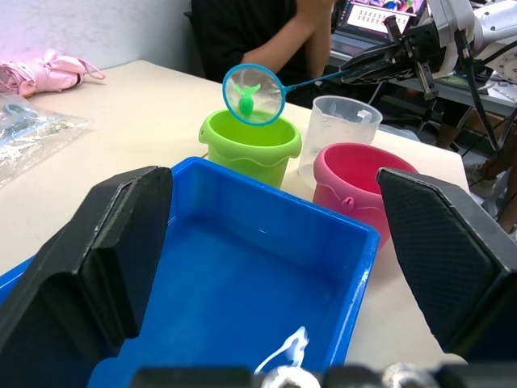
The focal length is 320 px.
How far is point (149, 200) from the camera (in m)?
0.078
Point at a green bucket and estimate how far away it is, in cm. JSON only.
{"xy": [257, 153], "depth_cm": 33.2}
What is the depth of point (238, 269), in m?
0.306
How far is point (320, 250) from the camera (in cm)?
29.2
